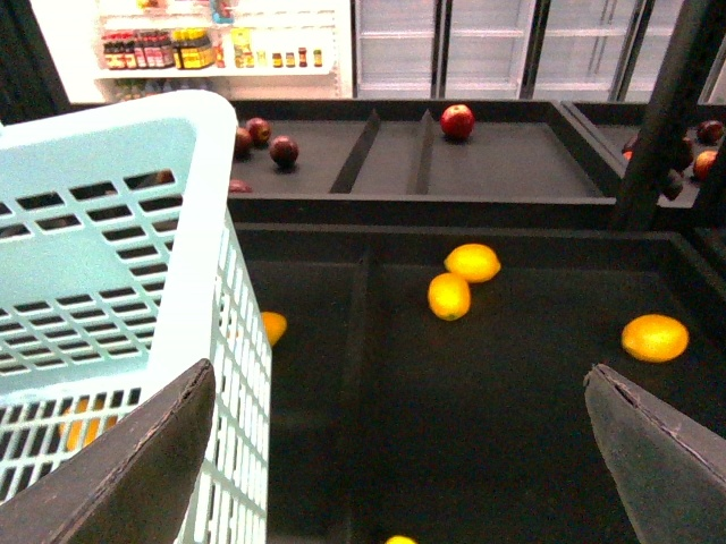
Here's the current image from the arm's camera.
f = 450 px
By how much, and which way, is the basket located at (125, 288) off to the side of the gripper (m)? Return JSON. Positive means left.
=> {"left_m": 0.181}
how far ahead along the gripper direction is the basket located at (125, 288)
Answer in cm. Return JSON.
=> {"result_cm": 20.1}
